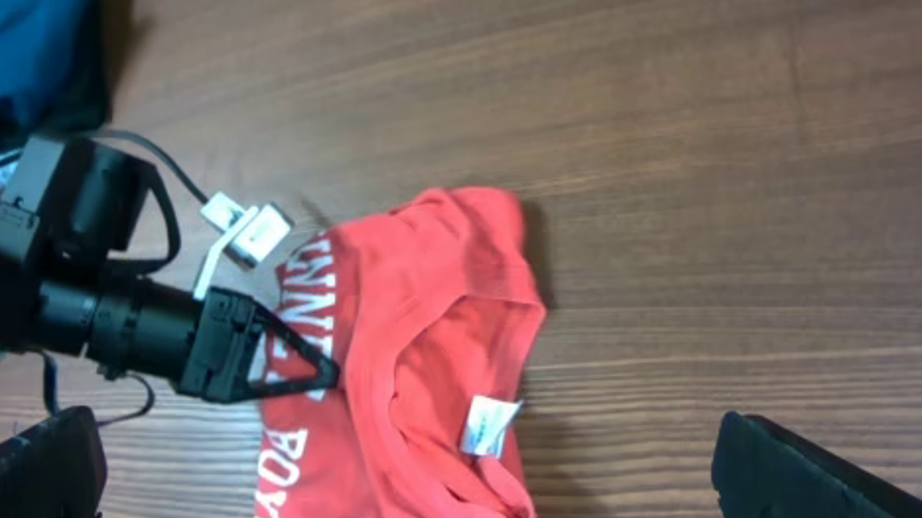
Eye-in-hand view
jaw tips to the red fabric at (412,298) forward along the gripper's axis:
28.6 cm
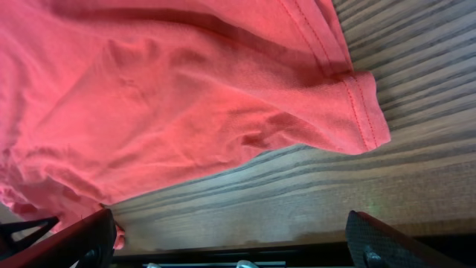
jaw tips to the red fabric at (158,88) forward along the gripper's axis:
12.3 cm
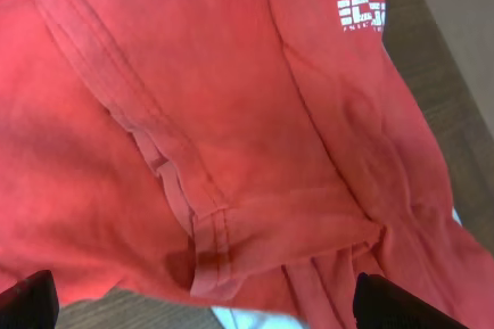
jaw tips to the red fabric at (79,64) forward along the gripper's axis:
8.7 cm
